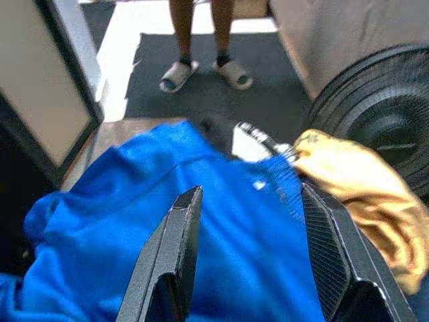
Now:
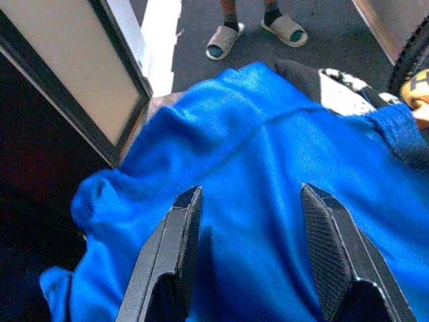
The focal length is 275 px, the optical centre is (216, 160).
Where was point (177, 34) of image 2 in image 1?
[134, 64]
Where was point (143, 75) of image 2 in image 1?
[96, 100]
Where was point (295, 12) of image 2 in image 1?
[243, 60]
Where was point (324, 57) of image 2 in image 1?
[263, 100]
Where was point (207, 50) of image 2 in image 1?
[161, 83]
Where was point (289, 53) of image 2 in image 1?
[235, 94]
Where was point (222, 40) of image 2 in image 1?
[176, 75]
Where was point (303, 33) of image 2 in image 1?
[249, 78]
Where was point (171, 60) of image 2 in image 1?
[126, 87]
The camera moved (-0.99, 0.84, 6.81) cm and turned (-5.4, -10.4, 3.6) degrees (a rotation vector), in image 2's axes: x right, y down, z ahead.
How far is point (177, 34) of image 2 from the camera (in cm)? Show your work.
Match in image 1: (134, 64)
Lens distortion: small
Corrected for the turn = (134, 64) rotated by (5.4, 10.4, -3.6) degrees = (178, 42)
Disparity in y = 42 - 34 = 8 px, too small to triangulate
Estimated depth ~ 121.0 cm
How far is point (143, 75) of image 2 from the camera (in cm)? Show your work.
Match in image 1: (96, 100)
Lens distortion: small
Corrected for the turn = (96, 100) rotated by (5.4, 10.4, -3.6) degrees = (145, 83)
Disparity in y = 83 - 75 = 8 px, too small to triangulate
Estimated depth ~ 98.6 cm
